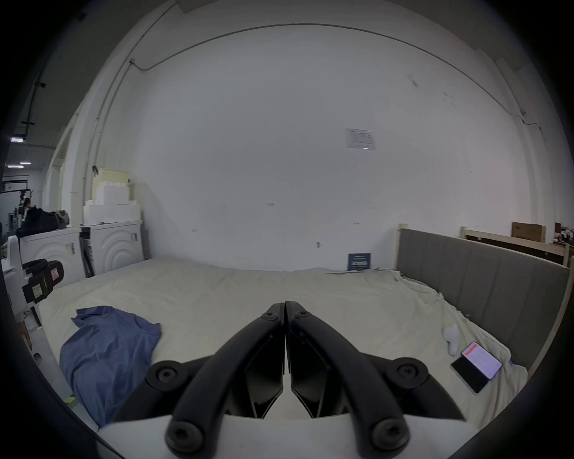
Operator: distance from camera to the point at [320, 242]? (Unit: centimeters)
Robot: 118.2 cm, roughly.
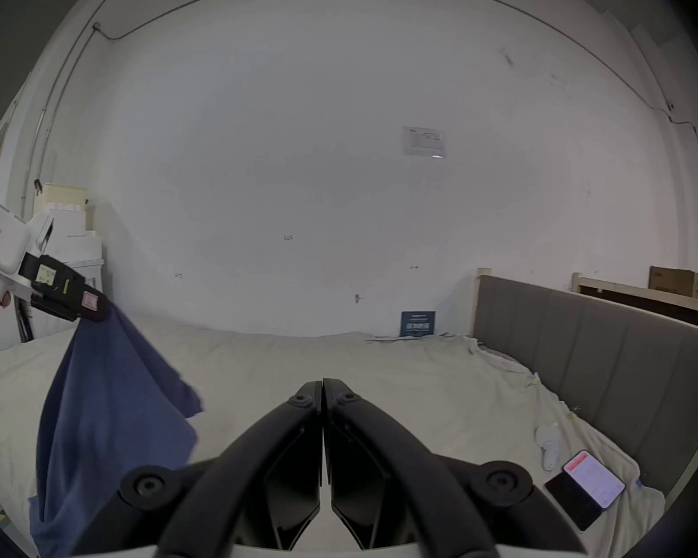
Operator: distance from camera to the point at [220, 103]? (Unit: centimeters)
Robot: 105.8 cm, roughly.
